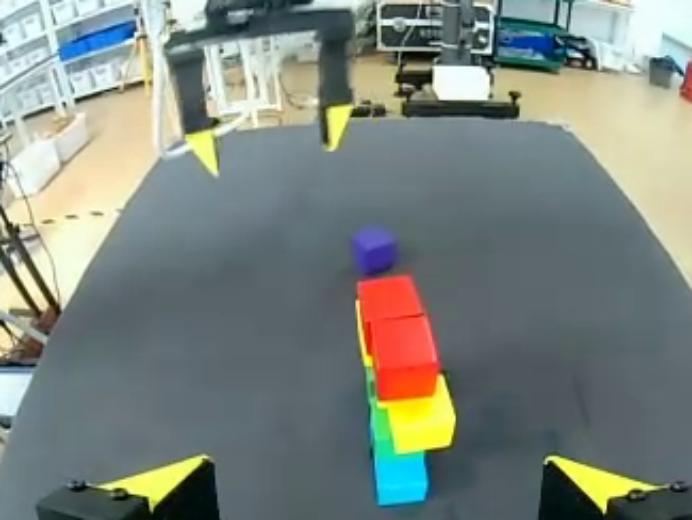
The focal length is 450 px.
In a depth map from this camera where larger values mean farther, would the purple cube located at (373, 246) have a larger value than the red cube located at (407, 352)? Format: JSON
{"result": "yes"}
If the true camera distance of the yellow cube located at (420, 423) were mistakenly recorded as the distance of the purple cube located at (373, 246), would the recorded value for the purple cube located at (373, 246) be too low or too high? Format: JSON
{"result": "too low"}
